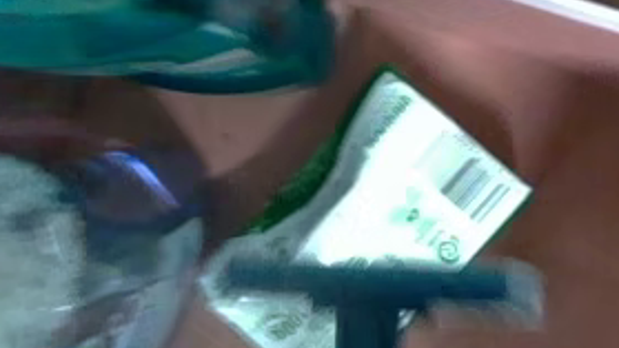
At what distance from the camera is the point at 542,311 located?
22.4 centimetres

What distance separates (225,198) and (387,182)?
0.06m

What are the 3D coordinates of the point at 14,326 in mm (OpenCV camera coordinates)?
(-55, 29, 141)

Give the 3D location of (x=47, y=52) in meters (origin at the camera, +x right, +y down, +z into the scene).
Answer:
(-0.041, -0.019, 0.115)

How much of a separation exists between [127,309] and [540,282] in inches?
4.90

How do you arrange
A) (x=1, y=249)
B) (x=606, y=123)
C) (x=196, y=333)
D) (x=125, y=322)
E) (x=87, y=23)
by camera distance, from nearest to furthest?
(x=87, y=23), (x=1, y=249), (x=125, y=322), (x=606, y=123), (x=196, y=333)

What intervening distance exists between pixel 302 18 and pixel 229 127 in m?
0.06

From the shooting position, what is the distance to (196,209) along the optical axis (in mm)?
224

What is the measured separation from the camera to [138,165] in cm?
21.5

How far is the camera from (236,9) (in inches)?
4.70

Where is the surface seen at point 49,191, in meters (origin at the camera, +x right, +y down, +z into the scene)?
(-0.052, 0.003, 0.151)

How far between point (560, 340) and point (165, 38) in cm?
16.5

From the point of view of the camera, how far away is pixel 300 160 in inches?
9.22

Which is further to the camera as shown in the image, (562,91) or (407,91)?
(562,91)

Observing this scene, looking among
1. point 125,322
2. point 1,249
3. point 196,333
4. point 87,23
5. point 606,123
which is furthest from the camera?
point 196,333

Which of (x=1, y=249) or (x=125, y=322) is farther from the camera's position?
(x=125, y=322)

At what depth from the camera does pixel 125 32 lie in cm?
11.1

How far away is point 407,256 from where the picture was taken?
201 millimetres

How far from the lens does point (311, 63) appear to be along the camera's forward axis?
0.21m

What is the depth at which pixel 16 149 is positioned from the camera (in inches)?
8.55

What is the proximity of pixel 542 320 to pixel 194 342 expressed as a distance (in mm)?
113

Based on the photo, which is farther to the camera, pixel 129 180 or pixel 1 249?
pixel 129 180
